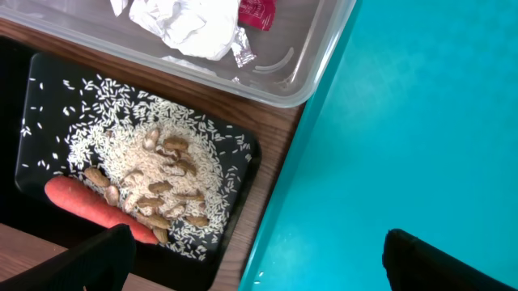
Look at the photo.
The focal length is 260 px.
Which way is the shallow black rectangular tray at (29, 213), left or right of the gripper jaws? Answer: Left.
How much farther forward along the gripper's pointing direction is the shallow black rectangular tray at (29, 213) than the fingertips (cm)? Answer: Approximately 16.2 centimetres.
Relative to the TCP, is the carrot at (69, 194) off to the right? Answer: No.
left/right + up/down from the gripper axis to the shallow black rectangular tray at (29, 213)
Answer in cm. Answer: Left 26.4 centimetres; down 12.9 centimetres.
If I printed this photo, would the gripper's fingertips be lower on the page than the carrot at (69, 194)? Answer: Yes.
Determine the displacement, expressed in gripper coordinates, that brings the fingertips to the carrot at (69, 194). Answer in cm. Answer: Left 20.4 centimetres; down 9.6 centimetres; forward 15.6 centimetres.
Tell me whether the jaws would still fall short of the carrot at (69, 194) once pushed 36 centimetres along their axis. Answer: No.
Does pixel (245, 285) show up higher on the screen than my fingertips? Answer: No.
